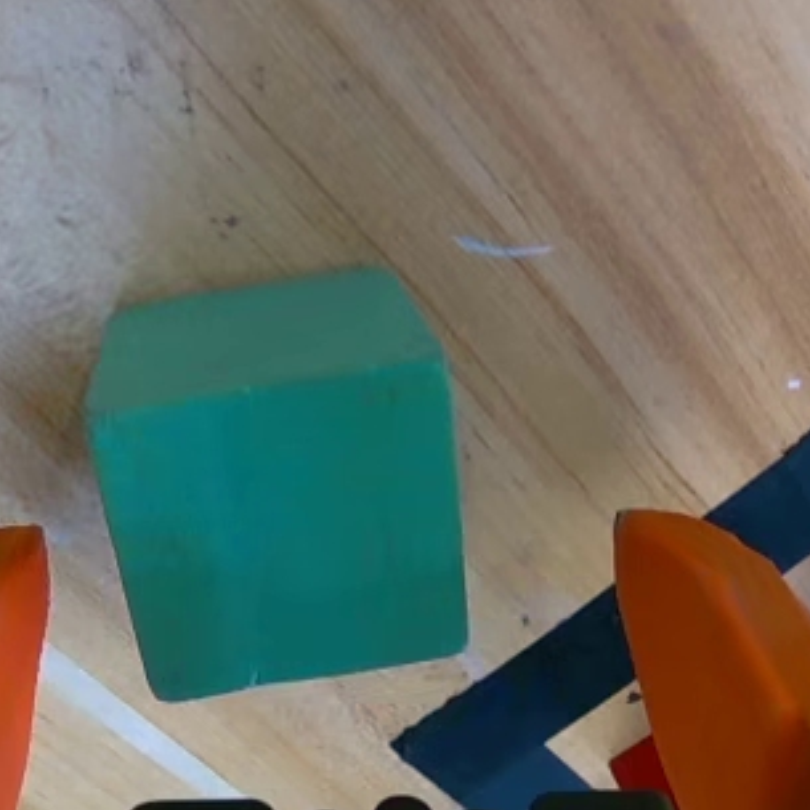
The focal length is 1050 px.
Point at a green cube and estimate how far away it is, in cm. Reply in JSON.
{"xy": [266, 423], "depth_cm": 11.6}
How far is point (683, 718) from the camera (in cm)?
12.3
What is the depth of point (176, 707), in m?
0.183
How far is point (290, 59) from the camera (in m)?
0.136
